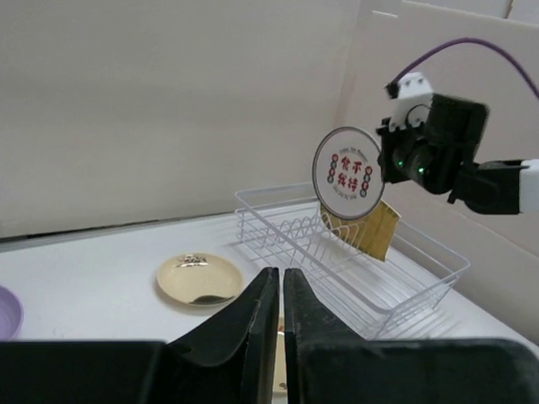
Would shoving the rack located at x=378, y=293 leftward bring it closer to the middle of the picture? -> yes
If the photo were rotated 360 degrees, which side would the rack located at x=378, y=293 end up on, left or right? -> right
